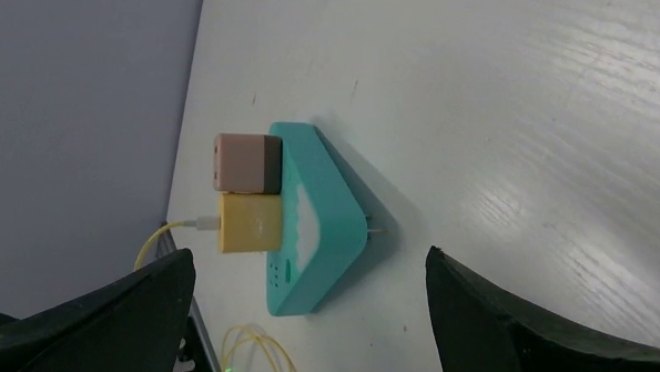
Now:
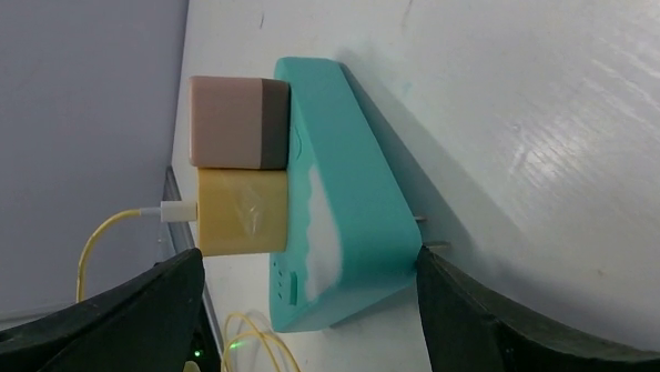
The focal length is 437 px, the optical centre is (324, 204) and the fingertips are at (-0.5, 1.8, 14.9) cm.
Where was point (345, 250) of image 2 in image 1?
[322, 229]
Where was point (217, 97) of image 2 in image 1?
[236, 146]
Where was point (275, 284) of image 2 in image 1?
[272, 279]
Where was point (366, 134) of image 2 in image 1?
[332, 166]
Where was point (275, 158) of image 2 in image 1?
[273, 185]
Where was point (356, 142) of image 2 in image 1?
[326, 170]
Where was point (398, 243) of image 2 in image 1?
[354, 226]
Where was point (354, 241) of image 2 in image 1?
[328, 224]
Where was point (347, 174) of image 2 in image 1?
[321, 187]
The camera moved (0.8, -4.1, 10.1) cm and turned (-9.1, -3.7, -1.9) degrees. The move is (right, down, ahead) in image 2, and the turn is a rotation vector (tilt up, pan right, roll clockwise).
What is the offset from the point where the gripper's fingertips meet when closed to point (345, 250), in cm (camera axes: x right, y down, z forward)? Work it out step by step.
Match in image 1: (322, 229)
Lens distortion: small
Without the rotation = (322, 229) rotated by (9.1, 3.7, 1.9) degrees = (351, 160)
Disparity in y = 160 - 250 = -90 px
Pixels from centre = 160 - 204 = -44 px
Depth = (focal length * move down - pixels from centre * move ahead) / disparity = (437 * (-4.1) - (-44) * 10.1) / (-90) = (-1791.7 - (-444.4)) / (-90) = -1347.3 / (-90) = 15.0 cm
Right of the camera = (x - centre x) * depth / focal length = (345 - 324) * 15.0 / 437 = 0.7 cm
Down from the camera = (y - centre y) * depth / focal length = (250 - 204) * 15.0 / 437 = 1.6 cm
Offset = (right, down, depth) - fingertips = (0.7, 1.6, 15.0) - (-0.5, 1.8, 14.9) = (1.2, -0.2, 0.1) cm
If I closed now, would that point be between the fingertips? yes
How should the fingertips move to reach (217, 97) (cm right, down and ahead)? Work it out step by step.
Match in image 1: (236, 146)
Lens distortion: small
Without the rotation = (236, 146) rotated by (9.1, 3.7, 1.9) degrees = (266, 72)
Disparity in x = 266 - 217 = 49 px
Pixels from centre = 266 - 324 = -58 px
Depth = (focal length * move right - pixels from centre * move ahead) / disparity = (437 * 0.8 - (-58) * 10.1) / 49 = (349.6 - (-585.8)) / 49 = 935.4 / 49 = 19.1 cm
Right of the camera = (x - centre x) * depth / focal length = (217 - 324) * 19.1 / 437 = -4.7 cm
Down from the camera = (y - centre y) * depth / focal length = (97 - 204) * 19.1 / 437 = -4.7 cm
Offset = (right, down, depth) - fingertips = (-4.7, -4.7, 19.1) - (-0.5, 1.8, 14.9) = (-4.2, -6.5, 4.2) cm
If I closed now, would that point be between the fingertips? no
